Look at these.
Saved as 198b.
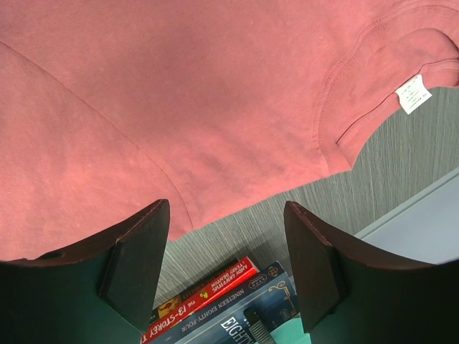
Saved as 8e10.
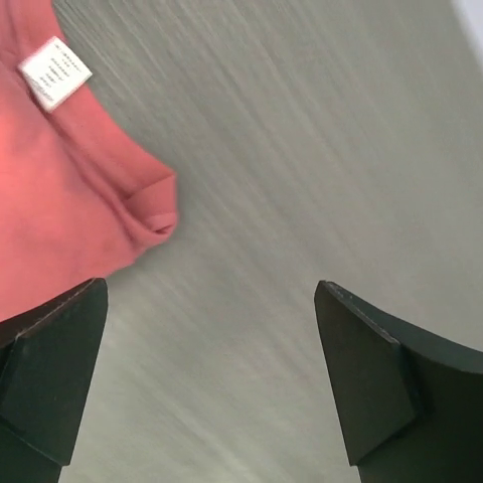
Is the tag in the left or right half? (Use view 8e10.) Left
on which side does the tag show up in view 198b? Right
